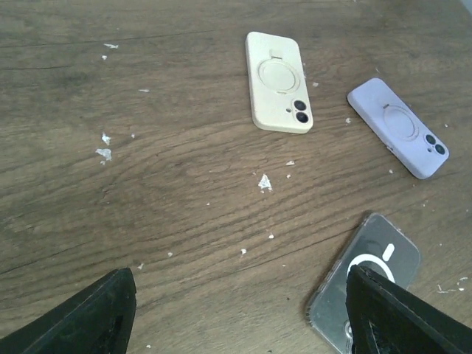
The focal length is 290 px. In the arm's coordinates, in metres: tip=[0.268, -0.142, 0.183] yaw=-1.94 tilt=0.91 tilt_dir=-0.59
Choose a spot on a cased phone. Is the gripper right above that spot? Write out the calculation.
Cased phone: at (418, 149)
Spot straight below the gripper: (188, 305)
Gap right in the image ≈ 0.289 m
Gap up in the image ≈ 0.189 m
Image right, in the arm's axes = (cos(yaw), sin(yaw)) = (cos(-1.94), sin(-1.94)) = (-0.361, -0.933)
Image up, in the arm's axes = (-sin(yaw), cos(yaw)) = (0.933, -0.361)
Move = gap right × image right + gap up × image up = 0.289 × (-0.361, -0.933) + 0.189 × (0.933, -0.361) = (0.072, -0.338) m
New position = tip + move = (0.268, -0.142) + (0.072, -0.338) = (0.340, -0.480) m
Distance to move = √(0.072² + (-0.338)²) = 0.346 m
Lined up (within 0.02 m)? 0.346 ≥ 0.02, so no
